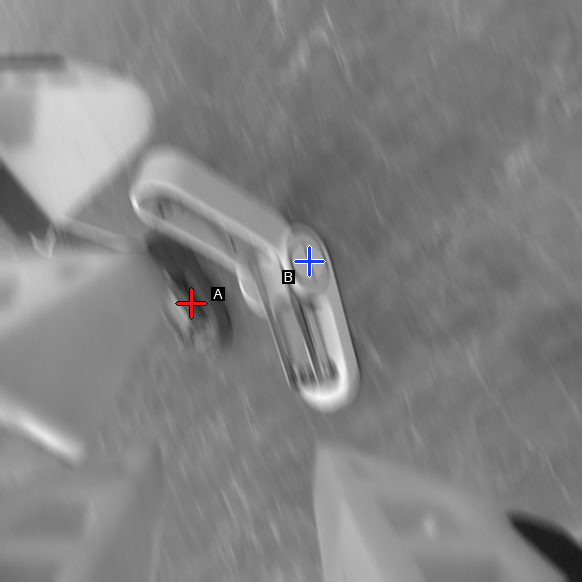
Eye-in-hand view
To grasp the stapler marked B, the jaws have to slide right.
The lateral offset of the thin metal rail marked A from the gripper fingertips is 23 mm left.
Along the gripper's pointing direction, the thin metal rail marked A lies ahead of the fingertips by 137 mm.
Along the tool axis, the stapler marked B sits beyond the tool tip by 94 mm.
